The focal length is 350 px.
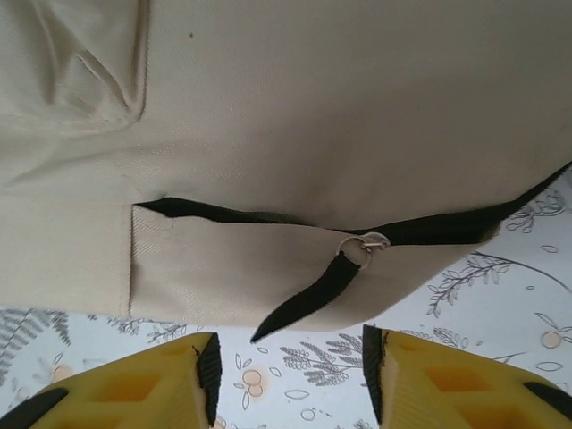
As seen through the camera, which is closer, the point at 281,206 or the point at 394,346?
the point at 394,346

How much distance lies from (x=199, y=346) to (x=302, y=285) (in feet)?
0.18

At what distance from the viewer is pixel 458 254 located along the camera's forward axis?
126 millimetres

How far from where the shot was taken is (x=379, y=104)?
0.12 metres

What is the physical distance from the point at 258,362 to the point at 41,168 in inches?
4.89

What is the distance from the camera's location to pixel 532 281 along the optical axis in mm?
158

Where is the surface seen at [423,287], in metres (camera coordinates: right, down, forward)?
(0.063, 0.034, 0.162)

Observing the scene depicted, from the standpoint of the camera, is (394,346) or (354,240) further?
(354,240)

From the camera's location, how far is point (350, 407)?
6.53 inches

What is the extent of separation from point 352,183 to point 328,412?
4.49 inches

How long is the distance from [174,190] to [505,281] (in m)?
0.15

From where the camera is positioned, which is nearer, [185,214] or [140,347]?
[185,214]

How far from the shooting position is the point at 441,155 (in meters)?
0.12

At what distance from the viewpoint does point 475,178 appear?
12.3 centimetres

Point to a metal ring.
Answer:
(362,244)

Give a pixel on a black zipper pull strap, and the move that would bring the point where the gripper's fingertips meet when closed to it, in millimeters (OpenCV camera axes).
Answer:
[307,300], offset (6, -5, 30)

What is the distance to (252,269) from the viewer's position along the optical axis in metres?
0.13

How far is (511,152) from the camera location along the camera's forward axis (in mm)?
121

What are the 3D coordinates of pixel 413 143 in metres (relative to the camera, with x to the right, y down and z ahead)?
(0.043, -0.025, 0.121)
